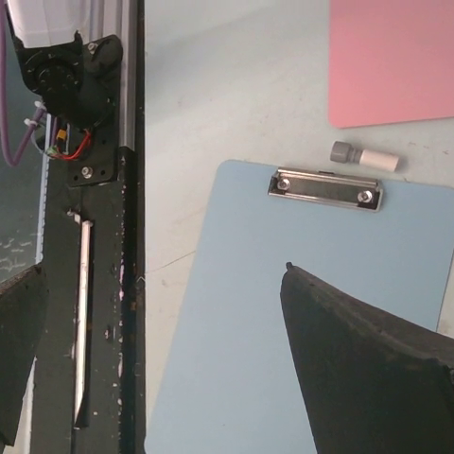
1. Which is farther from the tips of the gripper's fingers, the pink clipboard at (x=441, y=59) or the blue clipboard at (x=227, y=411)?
pink clipboard
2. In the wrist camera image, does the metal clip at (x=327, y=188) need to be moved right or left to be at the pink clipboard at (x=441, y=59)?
right
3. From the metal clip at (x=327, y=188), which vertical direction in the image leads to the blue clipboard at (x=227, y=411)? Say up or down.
down
